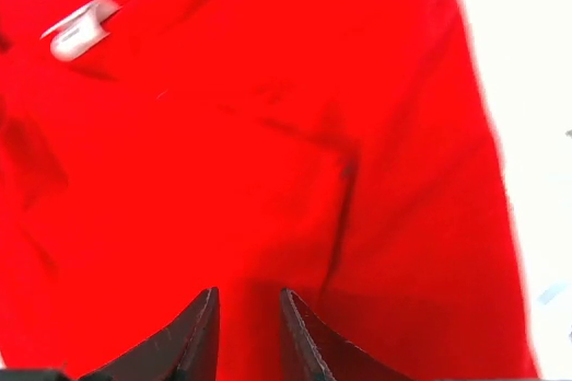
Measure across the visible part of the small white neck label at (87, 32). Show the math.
True size ≈ 1.5 cm
Edge pixels: (73, 12), (95, 44)
Size in pixels = sqrt((95 - 73)^2 + (44 - 12)^2) = 39 px
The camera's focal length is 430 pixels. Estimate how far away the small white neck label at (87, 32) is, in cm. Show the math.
Depth = focal length * true size / size in pixels = 430 * 1.5 / 39 = 16.5 cm
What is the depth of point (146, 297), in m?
0.185
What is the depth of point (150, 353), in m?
0.089
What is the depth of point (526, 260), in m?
0.140
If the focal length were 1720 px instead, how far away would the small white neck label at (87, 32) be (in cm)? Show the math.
Depth = focal length * true size / size in pixels = 1720 * 1.5 / 39 = 66.2 cm
